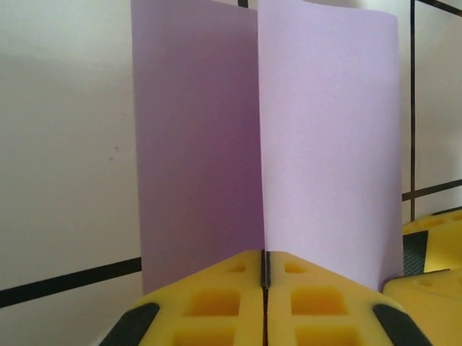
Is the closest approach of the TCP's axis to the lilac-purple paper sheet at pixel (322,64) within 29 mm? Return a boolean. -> false
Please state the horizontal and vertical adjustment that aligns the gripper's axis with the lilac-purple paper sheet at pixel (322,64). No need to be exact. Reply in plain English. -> It's 22 mm right and 44 mm up.
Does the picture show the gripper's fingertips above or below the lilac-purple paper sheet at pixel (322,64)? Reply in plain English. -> In the picture, the gripper's fingertips are below the lilac-purple paper sheet at pixel (322,64).
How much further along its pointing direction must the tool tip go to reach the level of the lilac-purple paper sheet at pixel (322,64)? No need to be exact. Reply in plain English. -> It's 61 mm.
